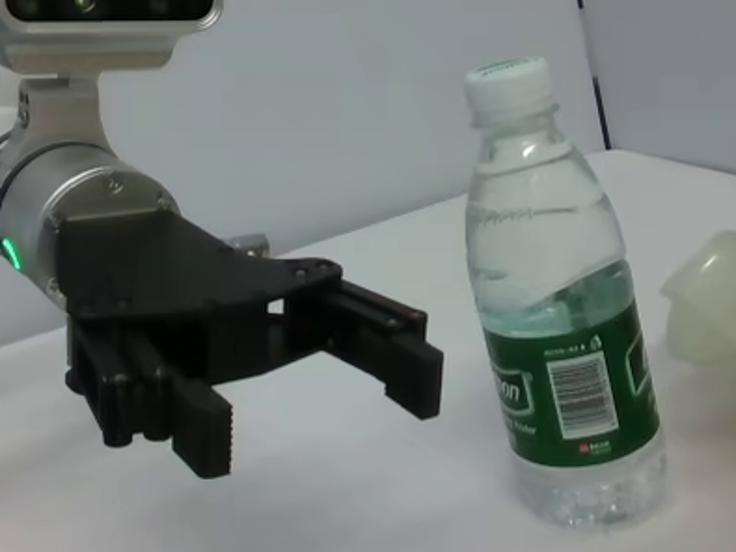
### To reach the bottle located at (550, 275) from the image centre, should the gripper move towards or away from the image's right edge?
towards

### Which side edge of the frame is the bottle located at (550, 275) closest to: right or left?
right

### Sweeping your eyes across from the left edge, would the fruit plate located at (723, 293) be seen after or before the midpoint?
after

